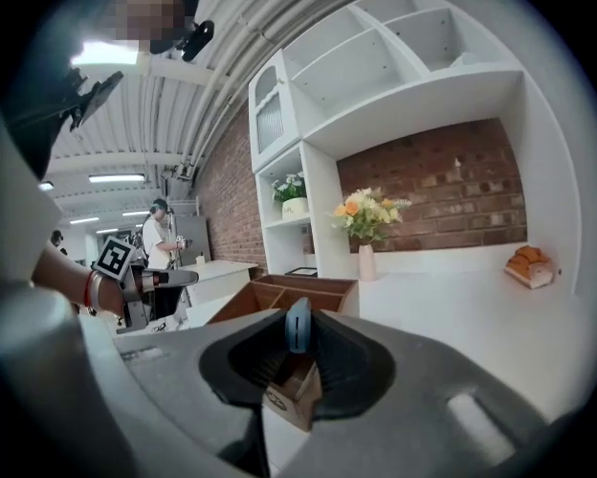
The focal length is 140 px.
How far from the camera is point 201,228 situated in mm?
2132

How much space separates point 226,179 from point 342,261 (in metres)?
1.717

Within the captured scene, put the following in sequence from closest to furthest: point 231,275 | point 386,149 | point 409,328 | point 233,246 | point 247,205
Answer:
point 409,328 < point 386,149 < point 231,275 < point 247,205 < point 233,246

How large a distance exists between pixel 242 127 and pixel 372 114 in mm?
1518

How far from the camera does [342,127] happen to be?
369mm

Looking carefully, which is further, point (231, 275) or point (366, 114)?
point (231, 275)

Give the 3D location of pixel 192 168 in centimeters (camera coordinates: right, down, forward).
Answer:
(-202.3, -134.4, 223.4)

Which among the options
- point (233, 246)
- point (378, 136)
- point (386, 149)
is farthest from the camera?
point (233, 246)

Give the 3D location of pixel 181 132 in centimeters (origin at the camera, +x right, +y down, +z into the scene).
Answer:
(-198.2, -177.8, 169.4)

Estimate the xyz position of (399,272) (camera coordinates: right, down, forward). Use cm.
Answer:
(37.0, 12.4, 46.0)

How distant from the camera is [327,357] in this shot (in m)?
0.080

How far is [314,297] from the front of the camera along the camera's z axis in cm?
18.4

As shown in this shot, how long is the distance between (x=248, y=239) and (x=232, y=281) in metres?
0.444

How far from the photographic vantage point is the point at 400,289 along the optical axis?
343mm

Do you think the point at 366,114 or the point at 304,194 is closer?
the point at 366,114

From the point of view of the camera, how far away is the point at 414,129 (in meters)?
0.346

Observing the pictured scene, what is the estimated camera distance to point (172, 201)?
2.278 m

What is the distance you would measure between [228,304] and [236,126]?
1.908 metres

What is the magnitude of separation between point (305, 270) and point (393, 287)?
0.371 metres

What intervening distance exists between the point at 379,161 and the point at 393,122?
0.219m

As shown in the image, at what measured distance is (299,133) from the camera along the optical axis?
411mm

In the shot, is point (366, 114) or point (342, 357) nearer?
point (342, 357)

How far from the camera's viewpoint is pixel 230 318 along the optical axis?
21.8 cm
